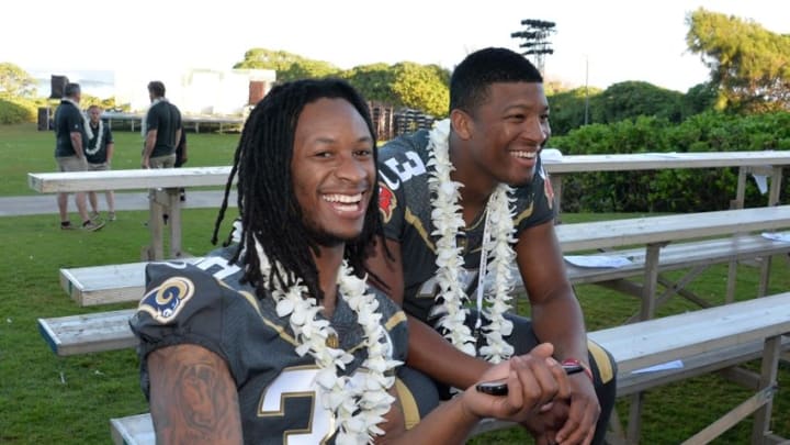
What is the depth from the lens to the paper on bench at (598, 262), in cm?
493.0
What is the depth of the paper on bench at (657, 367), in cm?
367.0
